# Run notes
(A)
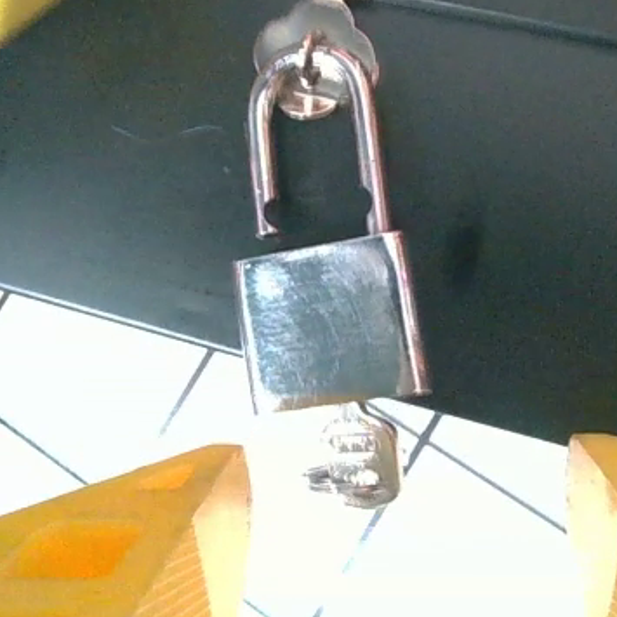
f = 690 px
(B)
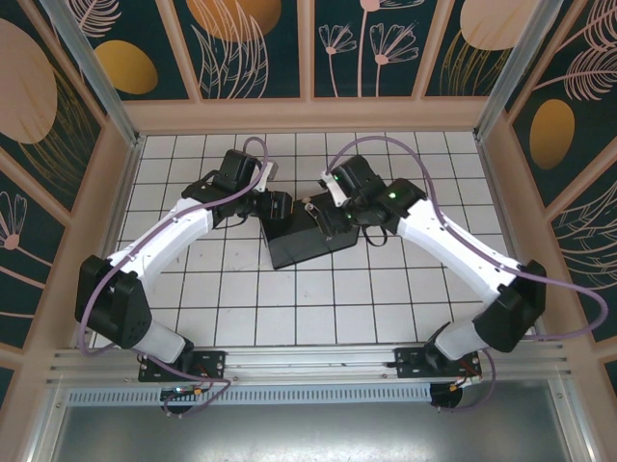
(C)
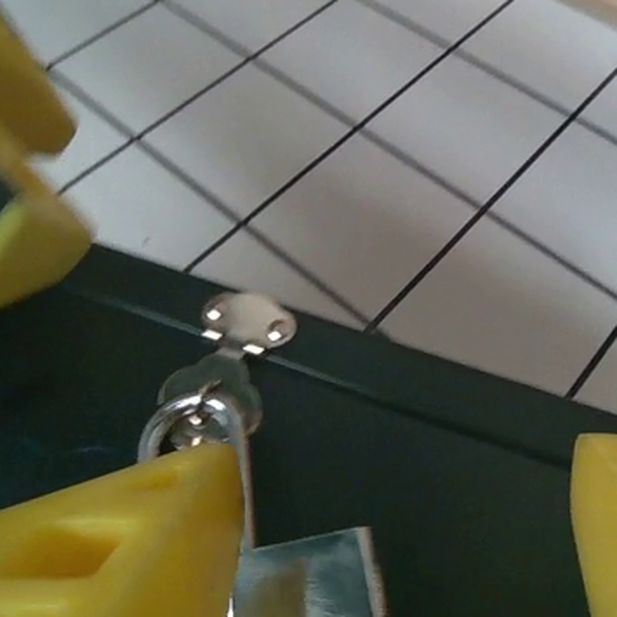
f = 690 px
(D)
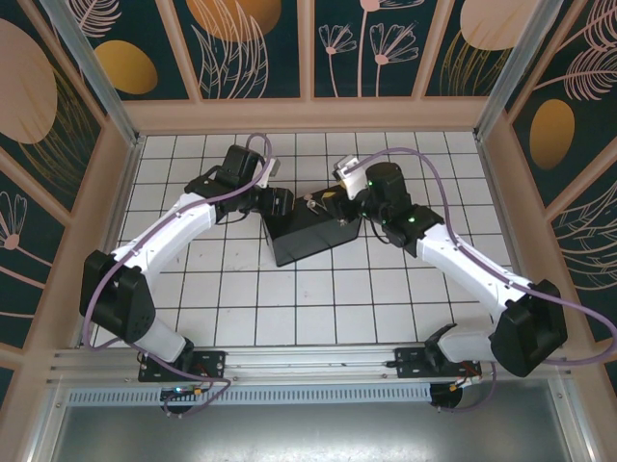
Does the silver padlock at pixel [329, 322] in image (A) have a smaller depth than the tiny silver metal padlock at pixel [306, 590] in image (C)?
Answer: Yep
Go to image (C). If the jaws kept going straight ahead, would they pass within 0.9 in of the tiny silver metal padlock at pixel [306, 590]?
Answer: Nope
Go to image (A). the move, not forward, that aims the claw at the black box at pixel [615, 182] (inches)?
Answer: Right by 1.5 in and up by 1.0 in
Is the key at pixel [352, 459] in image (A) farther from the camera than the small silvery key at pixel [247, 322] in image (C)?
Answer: Nope
